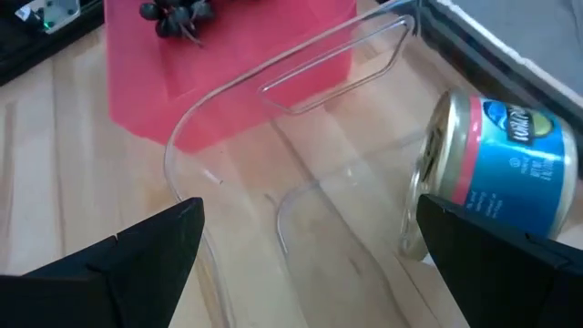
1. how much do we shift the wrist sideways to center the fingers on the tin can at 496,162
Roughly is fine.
Right 6 cm
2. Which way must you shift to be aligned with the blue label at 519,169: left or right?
Right
